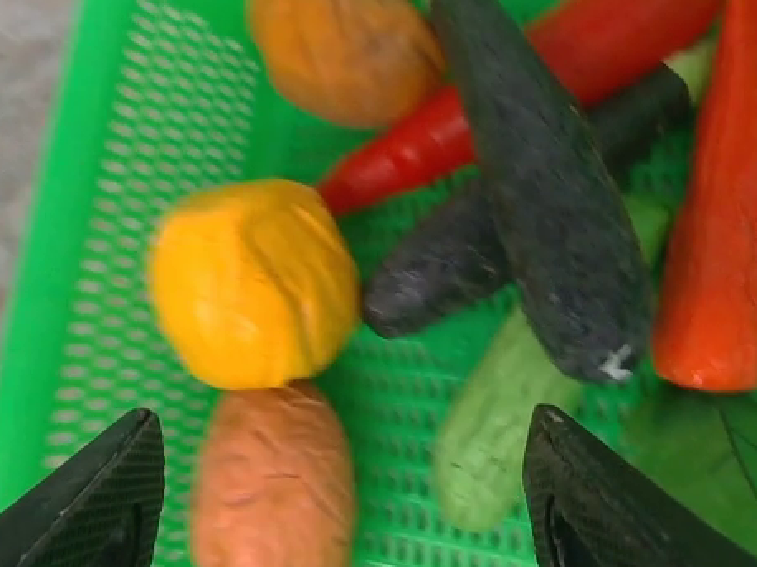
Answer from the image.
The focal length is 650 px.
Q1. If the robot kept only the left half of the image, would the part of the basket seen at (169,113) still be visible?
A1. yes

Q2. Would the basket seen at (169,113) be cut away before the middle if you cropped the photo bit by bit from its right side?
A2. no

